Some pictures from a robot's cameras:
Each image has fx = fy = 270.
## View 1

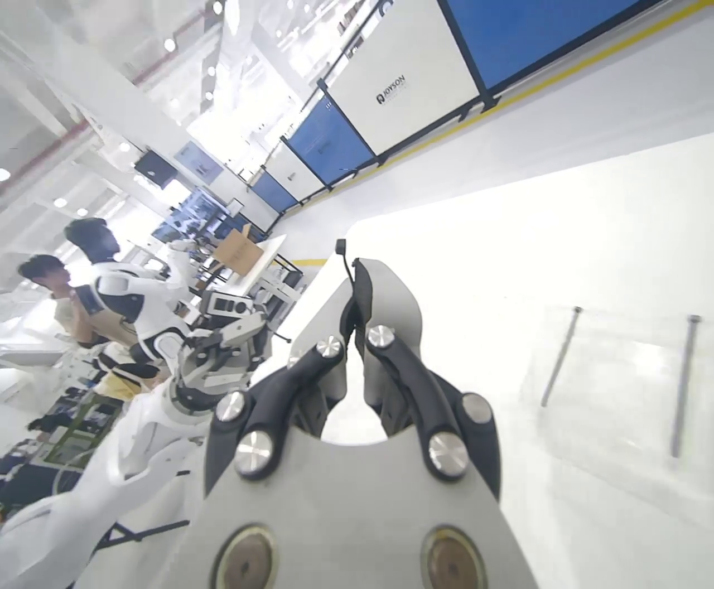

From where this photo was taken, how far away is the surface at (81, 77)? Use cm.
371 cm.
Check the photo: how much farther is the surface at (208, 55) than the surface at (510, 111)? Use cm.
324 cm.
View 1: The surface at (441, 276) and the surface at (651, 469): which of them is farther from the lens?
The surface at (441, 276).
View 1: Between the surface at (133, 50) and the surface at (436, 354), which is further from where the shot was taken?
The surface at (133, 50).
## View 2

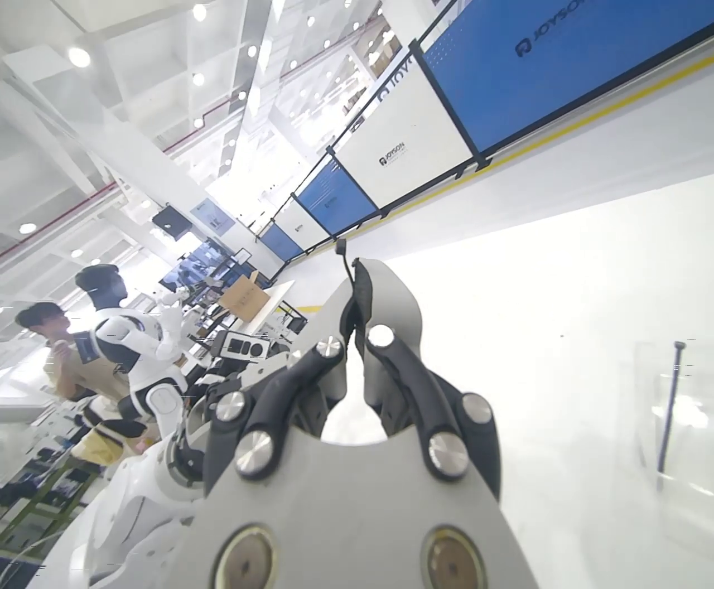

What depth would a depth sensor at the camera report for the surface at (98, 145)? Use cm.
381 cm.
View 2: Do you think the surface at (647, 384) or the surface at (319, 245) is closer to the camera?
The surface at (647, 384).
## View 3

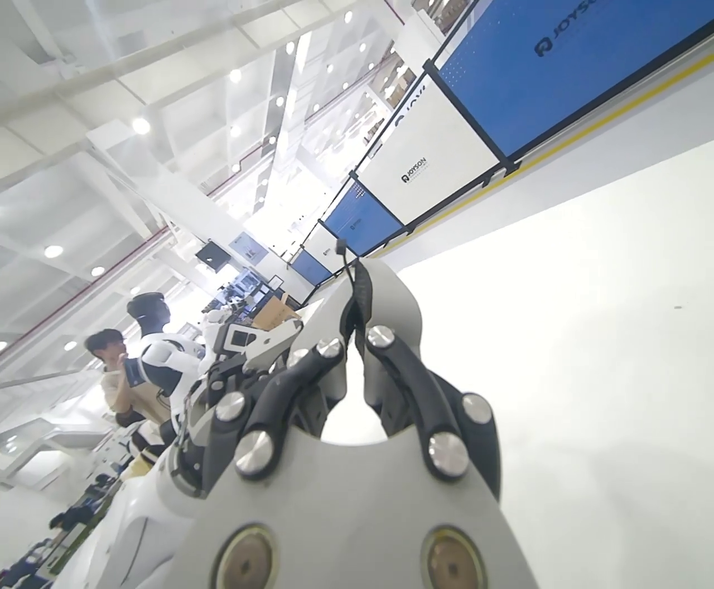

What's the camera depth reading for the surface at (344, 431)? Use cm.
42 cm.
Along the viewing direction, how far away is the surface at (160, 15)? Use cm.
479 cm.
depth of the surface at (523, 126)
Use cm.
198 cm.
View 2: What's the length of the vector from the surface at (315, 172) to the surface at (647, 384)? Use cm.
362 cm.
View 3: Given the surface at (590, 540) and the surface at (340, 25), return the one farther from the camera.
The surface at (340, 25).
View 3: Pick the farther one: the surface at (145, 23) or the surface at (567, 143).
The surface at (145, 23).
